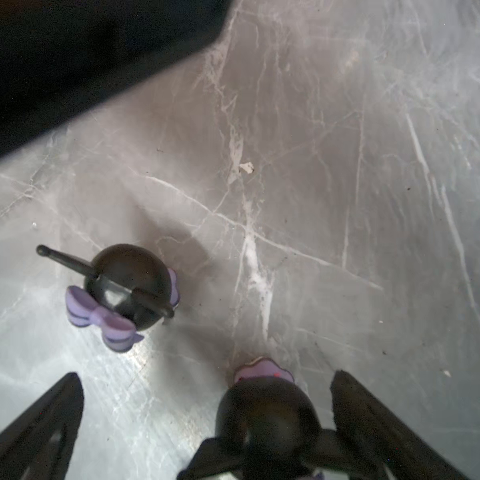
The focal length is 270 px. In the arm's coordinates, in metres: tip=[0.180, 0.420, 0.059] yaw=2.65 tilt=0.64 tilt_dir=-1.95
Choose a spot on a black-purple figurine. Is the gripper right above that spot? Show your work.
Black-purple figurine: at (128, 294)
Going straight down, the gripper lands at: (215, 355)
Gap right in the image ≈ -0.029 m
Gap up in the image ≈ 0.030 m
Image right, in the arm's axes = (cos(yaw), sin(yaw)) = (cos(2.65), sin(2.65)) = (-0.882, 0.472)
Image up, in the arm's axes = (-sin(yaw), cos(yaw)) = (-0.472, -0.882)
Move = gap right × image right + gap up × image up = -0.029 × (-0.882, 0.472) + 0.030 × (-0.472, -0.882) = (0.011, -0.040) m
New position = tip + move = (0.180, 0.420) + (0.011, -0.040) = (0.191, 0.380) m
Distance to move = √(0.011² + (-0.040)²) = 0.041 m
Lined up (within 0.02 m)? 0.041 ≥ 0.02, so no
